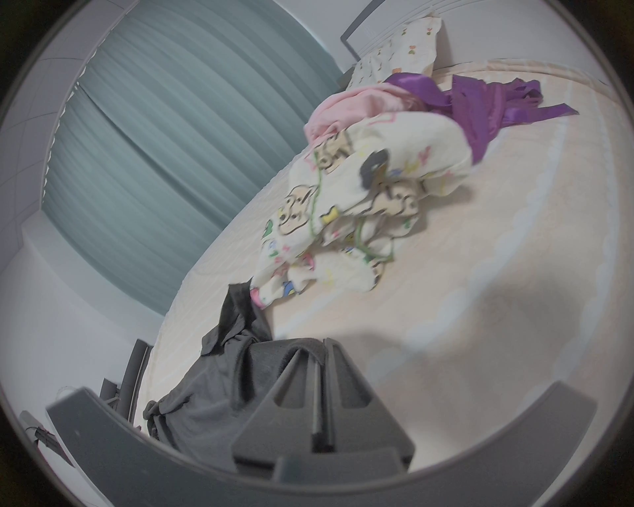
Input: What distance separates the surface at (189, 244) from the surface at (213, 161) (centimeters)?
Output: 82.3 cm
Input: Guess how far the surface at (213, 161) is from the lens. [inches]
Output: 44.3 in
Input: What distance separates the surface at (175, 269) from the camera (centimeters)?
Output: 153.9 cm
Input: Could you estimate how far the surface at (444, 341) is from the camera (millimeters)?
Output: 79 mm
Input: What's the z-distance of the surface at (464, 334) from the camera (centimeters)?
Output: 7.3 cm
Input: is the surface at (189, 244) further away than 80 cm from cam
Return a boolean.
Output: True
